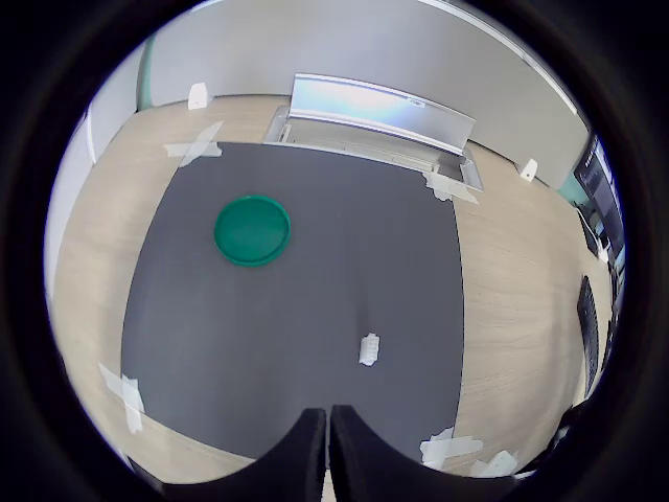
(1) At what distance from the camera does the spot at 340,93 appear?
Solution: The spot at 340,93 sits about 39.3 cm away.
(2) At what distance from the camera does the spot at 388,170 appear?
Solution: The spot at 388,170 sits about 38.8 cm away.
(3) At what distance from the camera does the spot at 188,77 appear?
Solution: The spot at 188,77 sits about 34.2 cm away.
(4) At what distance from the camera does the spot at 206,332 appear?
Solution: The spot at 206,332 sits about 25.4 cm away.
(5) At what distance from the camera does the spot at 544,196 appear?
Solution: The spot at 544,196 sits about 47.1 cm away.
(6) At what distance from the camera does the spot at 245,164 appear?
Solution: The spot at 245,164 sits about 35.2 cm away.
